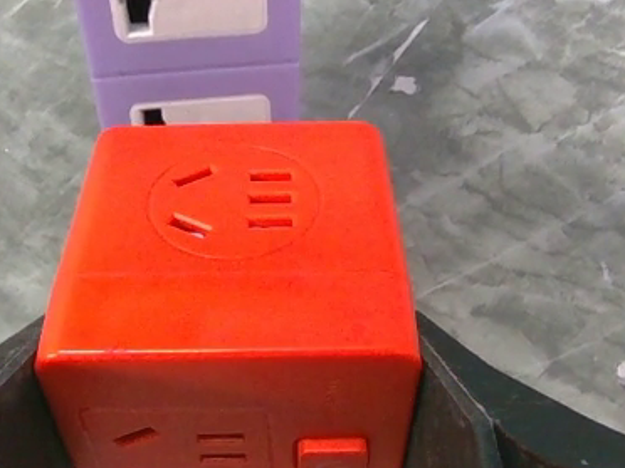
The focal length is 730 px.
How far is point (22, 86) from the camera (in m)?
0.288
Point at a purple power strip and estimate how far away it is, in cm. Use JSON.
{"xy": [207, 66], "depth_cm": 16.7}
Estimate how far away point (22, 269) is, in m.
0.279
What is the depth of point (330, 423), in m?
0.117
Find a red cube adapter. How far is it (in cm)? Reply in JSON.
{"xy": [231, 361], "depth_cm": 10.7}
